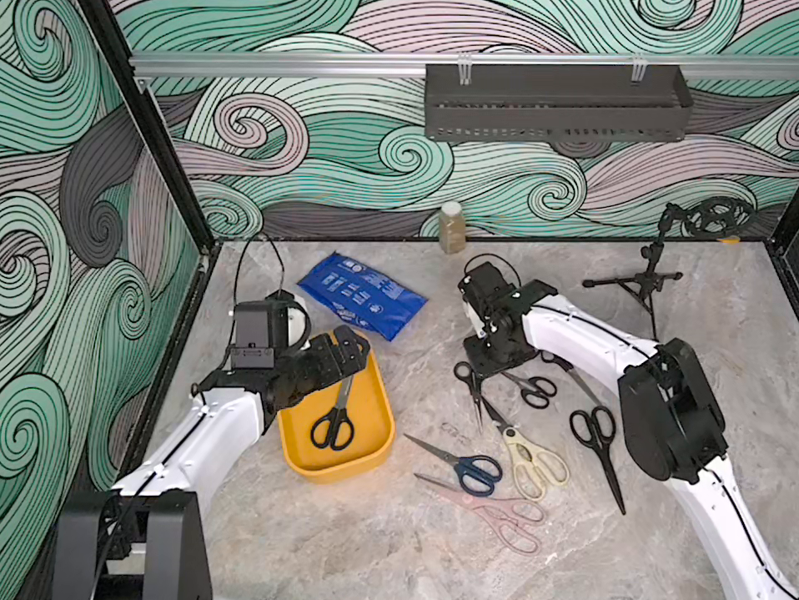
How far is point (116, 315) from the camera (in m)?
0.969
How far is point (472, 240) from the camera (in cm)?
124.0
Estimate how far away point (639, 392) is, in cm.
61.0
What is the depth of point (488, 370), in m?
0.938
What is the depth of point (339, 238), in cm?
128.6
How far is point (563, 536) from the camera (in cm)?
86.2
